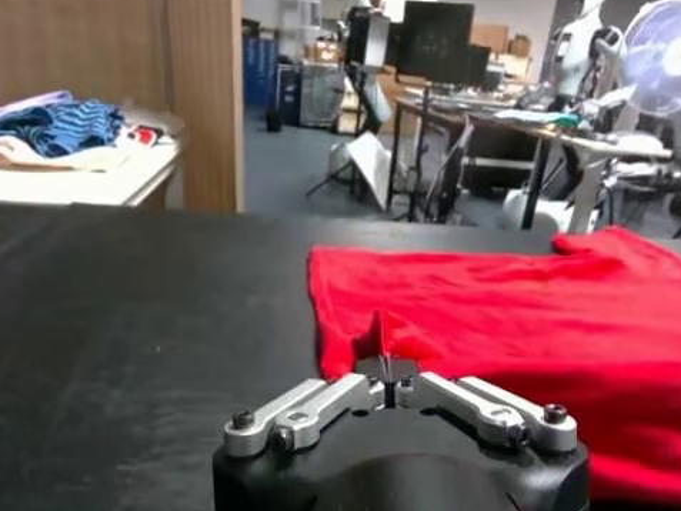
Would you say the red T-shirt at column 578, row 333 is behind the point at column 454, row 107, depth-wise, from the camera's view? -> No.
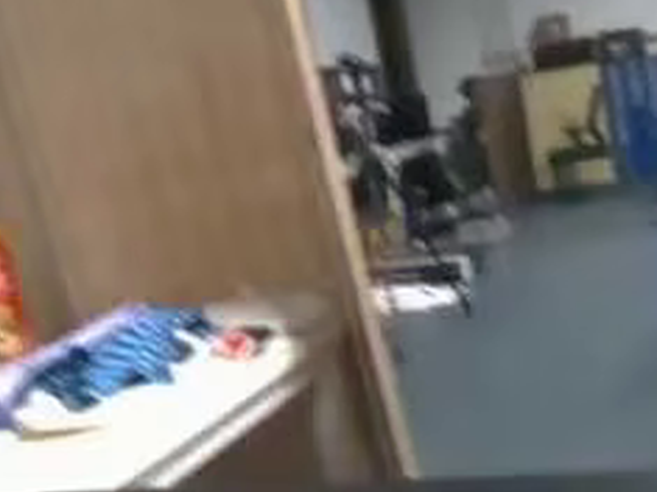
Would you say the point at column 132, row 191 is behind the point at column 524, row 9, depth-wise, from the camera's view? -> No.
